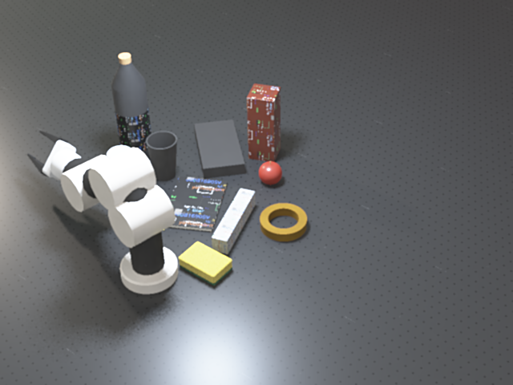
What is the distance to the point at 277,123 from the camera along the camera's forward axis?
88.79 inches

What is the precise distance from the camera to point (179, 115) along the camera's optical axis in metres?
2.477

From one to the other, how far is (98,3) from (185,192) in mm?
1149

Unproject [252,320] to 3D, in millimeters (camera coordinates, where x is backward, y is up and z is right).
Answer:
(-1857, -279, -8)

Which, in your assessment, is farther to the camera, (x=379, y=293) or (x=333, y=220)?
(x=333, y=220)

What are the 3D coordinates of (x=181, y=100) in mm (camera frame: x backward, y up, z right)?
(-2536, 274, -224)

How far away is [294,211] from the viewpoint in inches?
82.63

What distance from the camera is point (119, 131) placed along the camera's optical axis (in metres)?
2.249

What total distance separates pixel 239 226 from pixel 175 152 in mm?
284

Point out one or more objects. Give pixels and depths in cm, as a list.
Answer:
- cup (163,154): 217.1 cm

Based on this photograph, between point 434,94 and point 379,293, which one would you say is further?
point 434,94

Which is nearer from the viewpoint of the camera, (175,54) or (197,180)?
(197,180)

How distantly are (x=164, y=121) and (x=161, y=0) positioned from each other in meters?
0.765

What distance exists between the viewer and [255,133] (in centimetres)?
224.7

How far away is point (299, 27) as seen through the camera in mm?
2867

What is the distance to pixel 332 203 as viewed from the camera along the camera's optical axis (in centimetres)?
215.7

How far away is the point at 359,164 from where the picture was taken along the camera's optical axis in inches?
89.67

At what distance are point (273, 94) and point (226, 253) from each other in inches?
17.67
